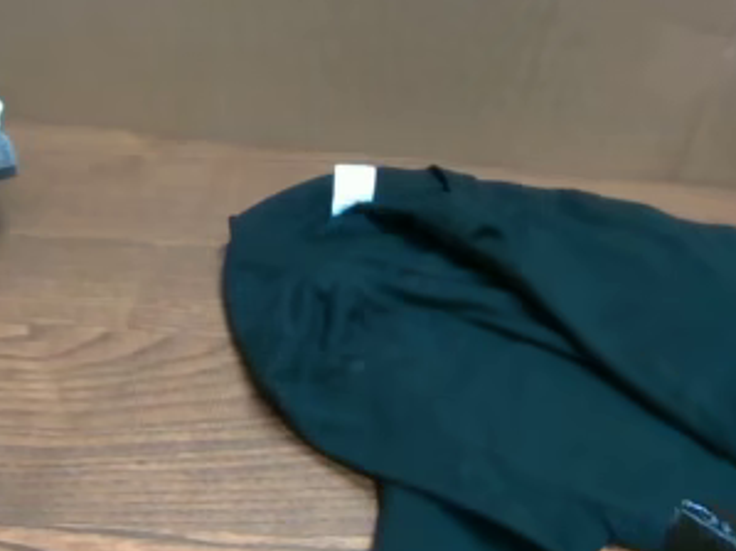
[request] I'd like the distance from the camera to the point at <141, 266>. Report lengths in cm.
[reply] 44.0
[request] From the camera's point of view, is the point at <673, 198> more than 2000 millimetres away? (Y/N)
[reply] N
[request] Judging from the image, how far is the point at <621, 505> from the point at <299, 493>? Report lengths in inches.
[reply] 5.3
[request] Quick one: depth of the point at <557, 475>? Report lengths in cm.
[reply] 35.7
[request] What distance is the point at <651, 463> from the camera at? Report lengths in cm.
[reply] 37.4
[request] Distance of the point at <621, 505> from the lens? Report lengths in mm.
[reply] 349
